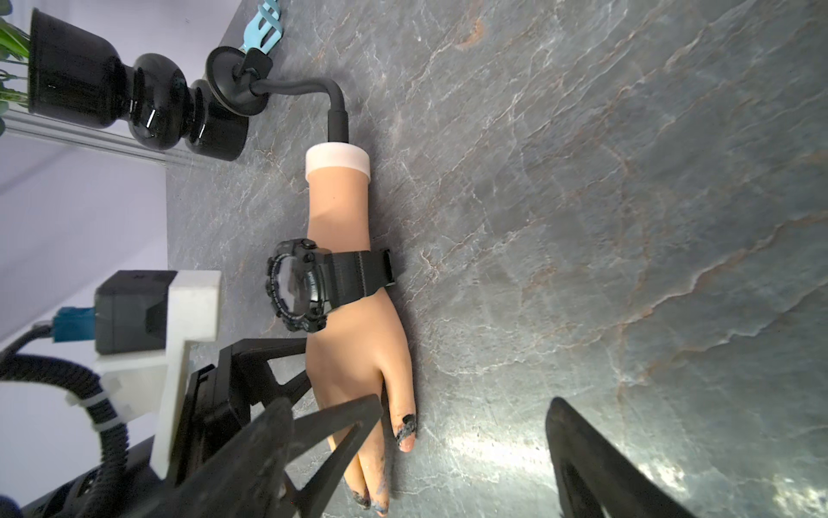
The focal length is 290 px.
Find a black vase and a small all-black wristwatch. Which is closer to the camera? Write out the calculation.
Black vase: at (87, 90), depth ≈ 29.9 cm
Small all-black wristwatch: at (317, 281), depth ≈ 17.4 cm
Compare the depths: 17.4 < 29.9
Closer to the camera: small all-black wristwatch
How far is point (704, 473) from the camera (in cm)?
11.8
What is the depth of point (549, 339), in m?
0.15
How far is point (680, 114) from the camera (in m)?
0.13
